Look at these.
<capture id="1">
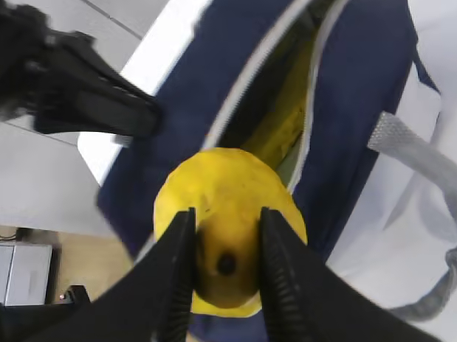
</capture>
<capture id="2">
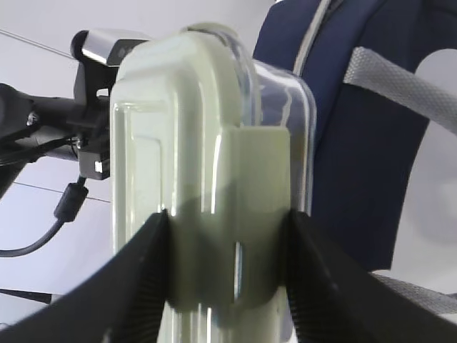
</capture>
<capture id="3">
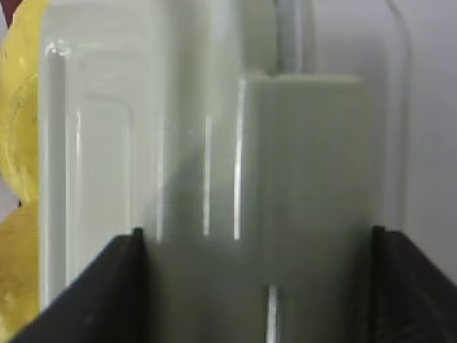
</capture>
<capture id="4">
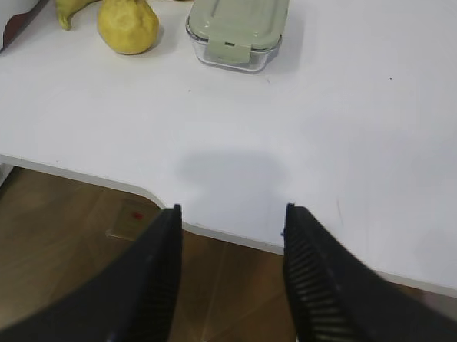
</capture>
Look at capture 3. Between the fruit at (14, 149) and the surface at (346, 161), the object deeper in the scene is the fruit at (14, 149).
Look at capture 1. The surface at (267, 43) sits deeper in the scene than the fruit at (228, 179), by 2.2 in.
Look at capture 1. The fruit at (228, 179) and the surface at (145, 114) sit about 4.7 in from each other.
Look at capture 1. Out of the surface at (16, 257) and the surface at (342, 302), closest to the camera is the surface at (342, 302).
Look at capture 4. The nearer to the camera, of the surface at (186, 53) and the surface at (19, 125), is the surface at (19, 125).
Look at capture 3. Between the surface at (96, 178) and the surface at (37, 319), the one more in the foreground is the surface at (37, 319).
